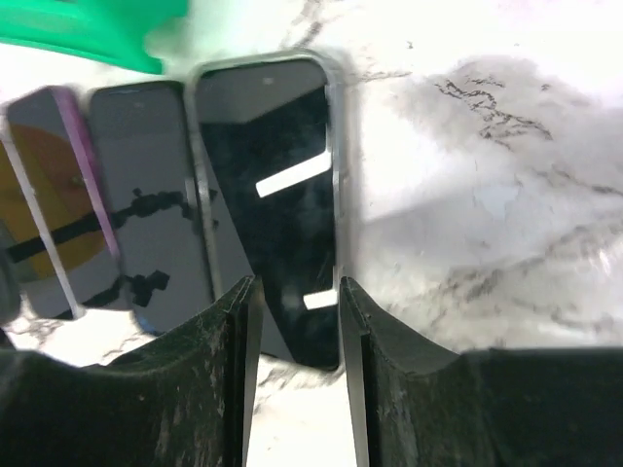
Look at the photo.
(1) At what distance from the camera does pixel column 509, row 314 appear?
Solution: 15.1 cm or so.
(2) At what distance from the camera does pixel column 233, row 208 appear?
Solution: 18.5 cm or so.
(3) At what distance from the camera does pixel column 24, row 393 appear?
Solution: 3.4 cm or so.
(4) At what distance from the camera does pixel column 456, row 87 appear?
Solution: 13.6 cm or so.
(5) At what distance from the camera does pixel column 413, row 103 appear?
Solution: 14.4 cm or so.
(6) At what distance from the camera does pixel column 507, row 246 appear?
Solution: 14.4 cm or so.
(7) What's the depth to pixel column 374, row 287?
Solution: Its depth is about 17.5 cm.
